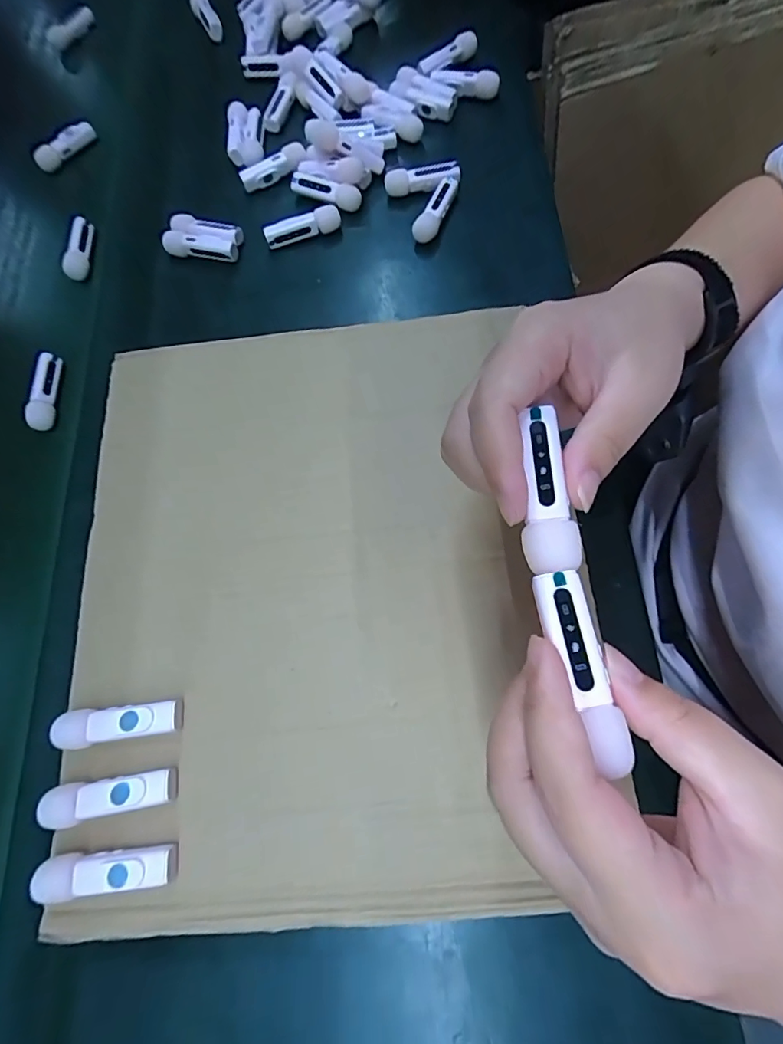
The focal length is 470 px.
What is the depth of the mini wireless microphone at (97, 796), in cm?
23.9
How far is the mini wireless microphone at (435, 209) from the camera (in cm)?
40.9
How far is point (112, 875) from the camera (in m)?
0.23
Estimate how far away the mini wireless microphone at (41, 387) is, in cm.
39.3
